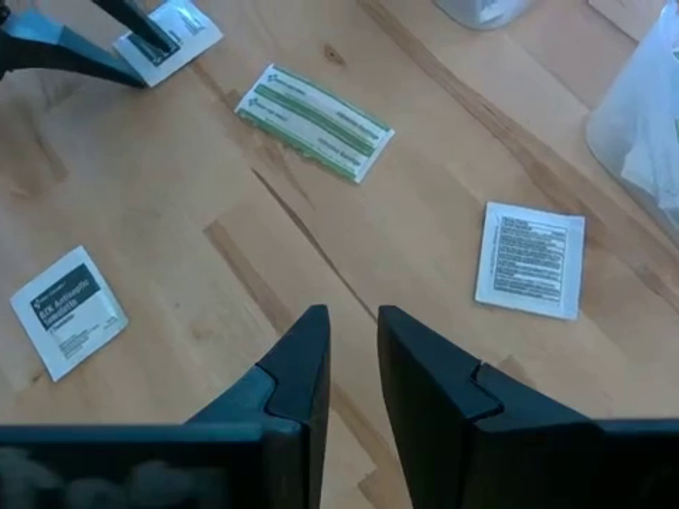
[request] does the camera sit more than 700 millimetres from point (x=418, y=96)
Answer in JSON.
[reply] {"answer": false}
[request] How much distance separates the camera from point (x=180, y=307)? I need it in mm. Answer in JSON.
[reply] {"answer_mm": 245}
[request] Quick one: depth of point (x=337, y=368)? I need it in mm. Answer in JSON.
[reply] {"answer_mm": 236}
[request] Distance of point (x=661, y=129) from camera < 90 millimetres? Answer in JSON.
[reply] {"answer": false}
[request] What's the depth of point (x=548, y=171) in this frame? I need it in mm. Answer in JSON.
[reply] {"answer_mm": 261}
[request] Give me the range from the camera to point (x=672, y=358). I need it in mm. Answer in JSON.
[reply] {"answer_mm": 235}
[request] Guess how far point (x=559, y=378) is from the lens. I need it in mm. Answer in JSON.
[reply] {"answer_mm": 233}
